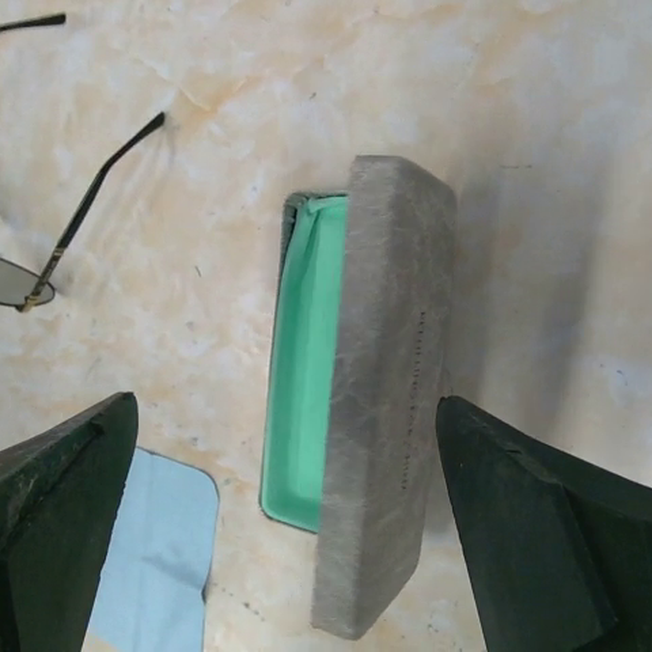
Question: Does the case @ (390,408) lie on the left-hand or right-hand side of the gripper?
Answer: The answer is right.

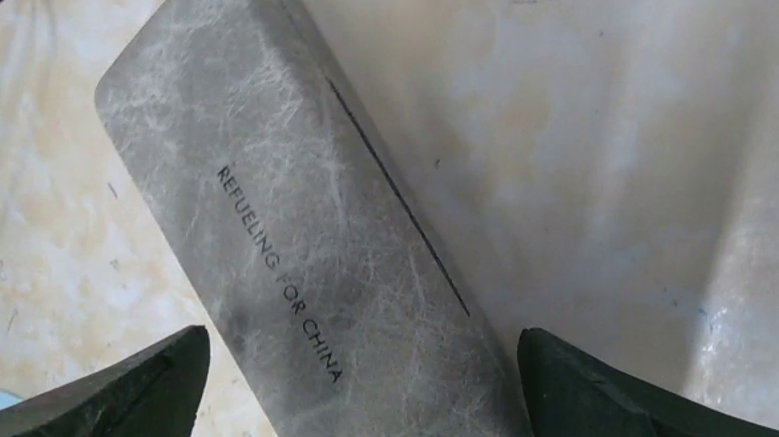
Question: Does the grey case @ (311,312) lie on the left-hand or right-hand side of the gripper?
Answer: The answer is left.

